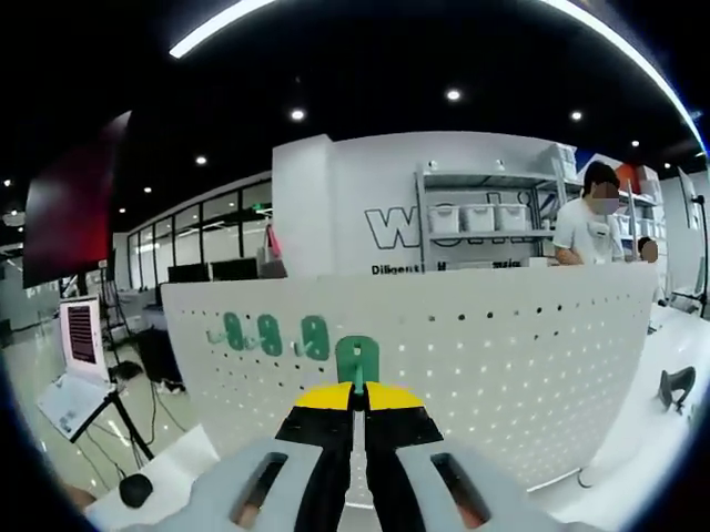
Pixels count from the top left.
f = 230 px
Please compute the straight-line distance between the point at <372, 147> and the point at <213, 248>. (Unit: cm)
Just about 318.6 centimeters.
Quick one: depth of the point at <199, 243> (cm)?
Close to 370.7 centimeters.
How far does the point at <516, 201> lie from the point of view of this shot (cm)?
I'd say 221.6 centimeters.
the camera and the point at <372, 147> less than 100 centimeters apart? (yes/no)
No
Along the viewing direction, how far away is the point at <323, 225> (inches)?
97.0 inches, roughly.
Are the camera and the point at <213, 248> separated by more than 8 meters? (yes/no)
No
